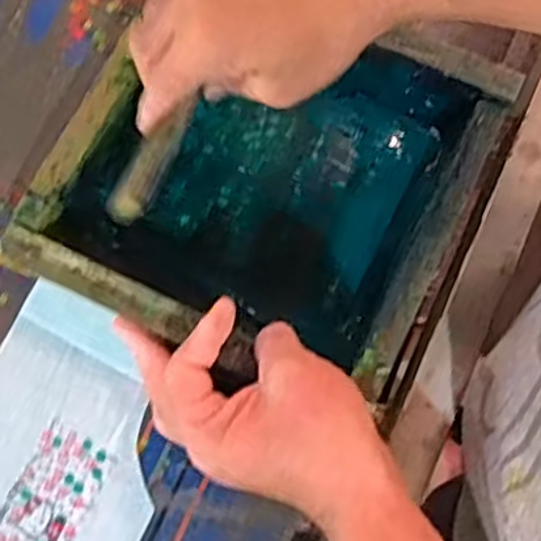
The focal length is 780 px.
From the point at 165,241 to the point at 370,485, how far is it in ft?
0.685

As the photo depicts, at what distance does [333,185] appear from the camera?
0.530 m

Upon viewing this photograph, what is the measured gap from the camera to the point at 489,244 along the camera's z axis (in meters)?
0.555

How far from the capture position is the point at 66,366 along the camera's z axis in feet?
1.675

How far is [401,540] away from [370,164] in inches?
9.47

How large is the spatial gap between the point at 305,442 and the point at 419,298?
12.0 cm

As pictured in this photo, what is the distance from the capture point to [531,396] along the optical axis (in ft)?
1.338

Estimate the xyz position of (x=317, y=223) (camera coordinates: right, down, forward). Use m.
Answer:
(0.032, -0.033, 0.526)

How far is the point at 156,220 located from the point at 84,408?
0.424 feet

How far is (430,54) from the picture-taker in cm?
49.7

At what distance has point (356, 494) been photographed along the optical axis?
0.408 meters

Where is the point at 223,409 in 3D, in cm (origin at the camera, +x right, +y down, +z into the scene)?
(-2.6, 7.3, 42.8)

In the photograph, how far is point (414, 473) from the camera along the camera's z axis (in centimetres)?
51.9

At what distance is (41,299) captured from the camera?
51.4 centimetres

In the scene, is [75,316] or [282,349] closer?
[282,349]

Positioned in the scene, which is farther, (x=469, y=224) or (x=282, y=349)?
(x=469, y=224)

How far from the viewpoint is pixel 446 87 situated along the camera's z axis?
1.688 feet

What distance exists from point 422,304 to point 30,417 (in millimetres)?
256

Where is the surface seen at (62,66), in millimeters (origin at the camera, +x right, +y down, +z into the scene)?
(-150, -147, 545)

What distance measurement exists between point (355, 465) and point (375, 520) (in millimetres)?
27
